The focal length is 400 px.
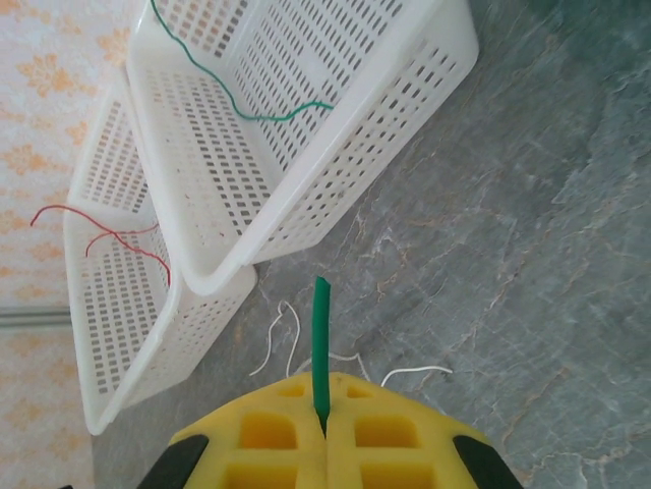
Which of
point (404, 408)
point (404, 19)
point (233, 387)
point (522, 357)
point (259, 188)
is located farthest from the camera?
point (233, 387)

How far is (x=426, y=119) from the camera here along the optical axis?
0.262 metres

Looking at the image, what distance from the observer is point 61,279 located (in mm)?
783

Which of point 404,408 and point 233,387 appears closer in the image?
point 404,408

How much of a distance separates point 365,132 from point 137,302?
439 mm

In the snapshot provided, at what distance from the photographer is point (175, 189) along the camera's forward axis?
322mm

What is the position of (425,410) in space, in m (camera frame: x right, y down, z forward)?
(0.018, 0.031, 0.072)

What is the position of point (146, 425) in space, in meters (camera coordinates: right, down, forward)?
(-0.261, 0.262, 0.562)

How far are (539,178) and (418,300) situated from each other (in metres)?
0.105

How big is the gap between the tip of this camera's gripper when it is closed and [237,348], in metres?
0.345

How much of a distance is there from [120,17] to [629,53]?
48.5cm

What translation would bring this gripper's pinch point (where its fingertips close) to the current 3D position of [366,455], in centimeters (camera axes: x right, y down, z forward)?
(0.5, -0.4, -3.5)

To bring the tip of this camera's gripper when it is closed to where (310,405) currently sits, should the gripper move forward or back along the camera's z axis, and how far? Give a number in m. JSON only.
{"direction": "back", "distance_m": 0.020}

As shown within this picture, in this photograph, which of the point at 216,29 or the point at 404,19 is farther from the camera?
the point at 216,29

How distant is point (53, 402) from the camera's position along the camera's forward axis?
77.1 centimetres

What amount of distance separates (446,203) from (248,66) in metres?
0.292

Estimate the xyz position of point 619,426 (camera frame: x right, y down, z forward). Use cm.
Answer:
(13.6, 8.7, 18.5)

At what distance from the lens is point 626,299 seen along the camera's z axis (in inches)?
7.38

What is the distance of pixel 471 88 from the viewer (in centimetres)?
25.3

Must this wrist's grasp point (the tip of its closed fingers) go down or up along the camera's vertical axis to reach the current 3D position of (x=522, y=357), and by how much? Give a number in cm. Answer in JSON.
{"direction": "down", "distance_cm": 2.9}

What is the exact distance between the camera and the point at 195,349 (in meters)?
0.413

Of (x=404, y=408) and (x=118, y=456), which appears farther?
(x=118, y=456)

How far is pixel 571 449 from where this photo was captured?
0.649ft

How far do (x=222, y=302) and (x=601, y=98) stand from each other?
1.040 ft

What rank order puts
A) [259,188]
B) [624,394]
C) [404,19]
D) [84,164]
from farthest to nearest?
[84,164] → [259,188] → [624,394] → [404,19]

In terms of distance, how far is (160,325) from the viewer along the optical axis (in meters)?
0.305

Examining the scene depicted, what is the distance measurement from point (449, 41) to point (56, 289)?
0.886m
